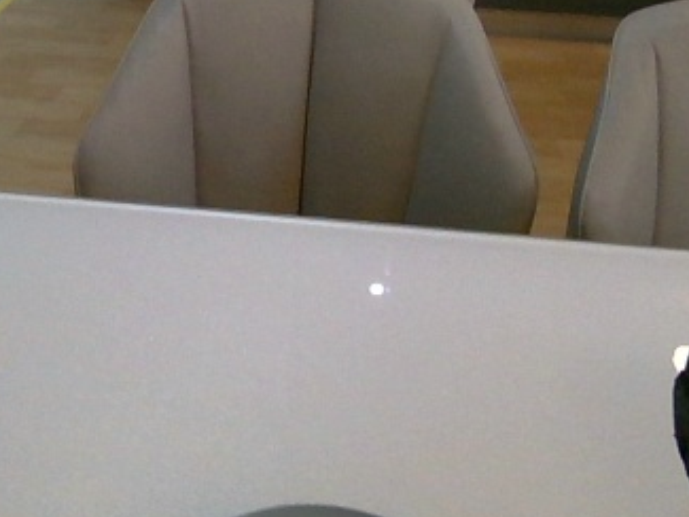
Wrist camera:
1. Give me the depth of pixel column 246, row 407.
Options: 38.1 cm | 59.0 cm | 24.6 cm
59.0 cm
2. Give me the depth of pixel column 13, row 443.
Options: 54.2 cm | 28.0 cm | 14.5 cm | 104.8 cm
54.2 cm
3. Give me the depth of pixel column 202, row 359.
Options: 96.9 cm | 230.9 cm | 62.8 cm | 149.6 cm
62.8 cm
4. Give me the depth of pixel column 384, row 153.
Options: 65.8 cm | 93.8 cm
93.8 cm
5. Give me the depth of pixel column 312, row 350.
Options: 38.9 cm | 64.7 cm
64.7 cm
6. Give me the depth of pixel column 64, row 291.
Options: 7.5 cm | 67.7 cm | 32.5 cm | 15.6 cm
67.7 cm
